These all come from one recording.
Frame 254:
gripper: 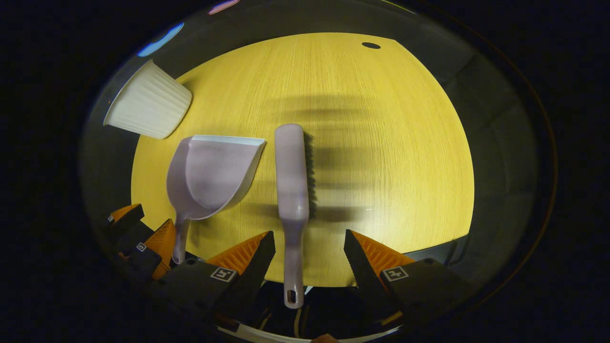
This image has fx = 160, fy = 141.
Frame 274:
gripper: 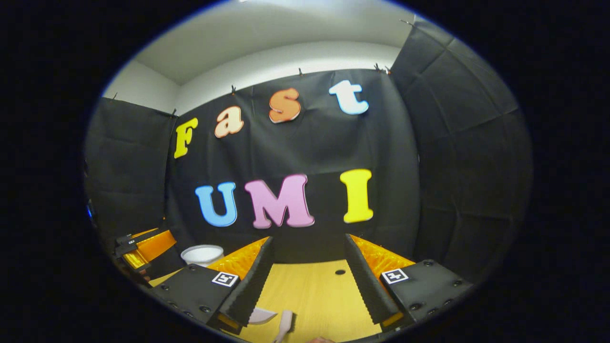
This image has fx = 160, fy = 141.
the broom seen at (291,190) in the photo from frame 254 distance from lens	0.168 meters
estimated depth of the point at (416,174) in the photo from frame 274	0.675 meters
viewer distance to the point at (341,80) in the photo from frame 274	0.763 meters
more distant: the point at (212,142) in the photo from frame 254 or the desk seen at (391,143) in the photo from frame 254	the point at (212,142) in the photo from frame 254
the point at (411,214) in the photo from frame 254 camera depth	0.170 meters
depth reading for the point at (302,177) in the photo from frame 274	0.748 meters
